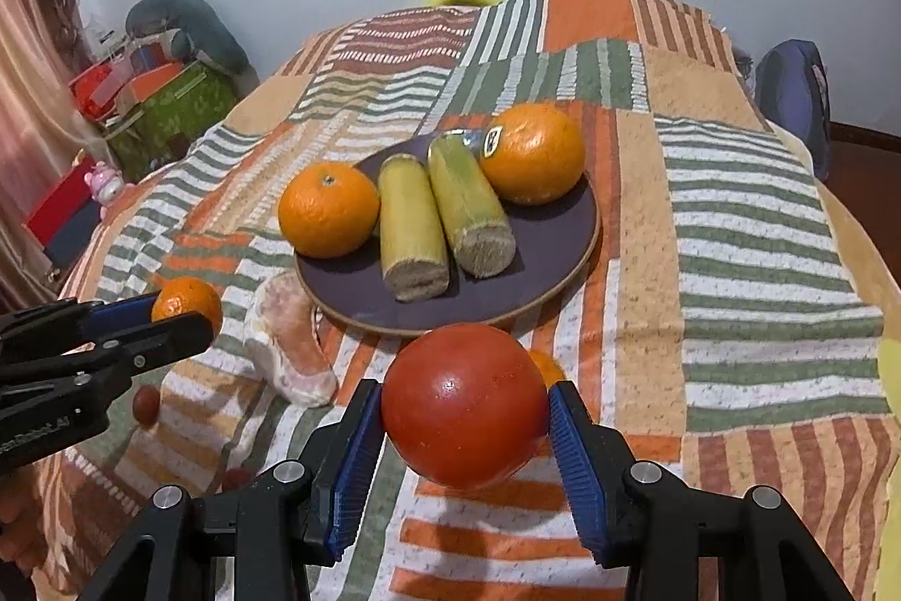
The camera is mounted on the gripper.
> If an ultrasonic sensor beside the lens pinged both, which echo would return first: the small red fruit seen at (x=146, y=407) or the tomato seen at (x=464, y=403)?
the tomato
> If you listed the objects in the order a Hebrew reader scans a line, which comes last, the small red fruit seen at (x=146, y=407) or the tomato seen at (x=464, y=403)?
the small red fruit
> If the rule is 'grab the small red fruit seen at (x=146, y=407) unless it is farther from the camera than the tomato seen at (x=464, y=403)', should the small red fruit seen at (x=146, y=407) be grabbed?
no
> If the image were mirrored left-to-right, which side would the tomato seen at (x=464, y=403) be on relative to the small red fruit seen at (x=146, y=407), left or right?
left
